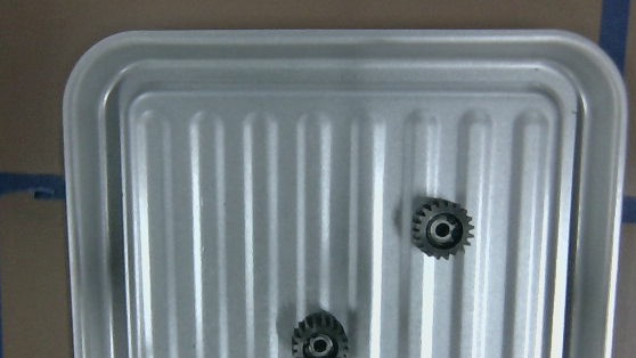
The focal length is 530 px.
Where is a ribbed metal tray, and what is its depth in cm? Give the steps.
Pixel: (105, 249)
Edge pixels: (70, 270), (617, 270)
Apparent span = 617 - 70 = 547 px
Real span ≈ 20.4 cm
Depth = focal length × real span / apparent span = 530 × 20.4 / 547 = 19.8 cm
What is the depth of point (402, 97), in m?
0.20
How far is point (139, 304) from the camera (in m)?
0.21
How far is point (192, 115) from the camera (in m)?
0.20
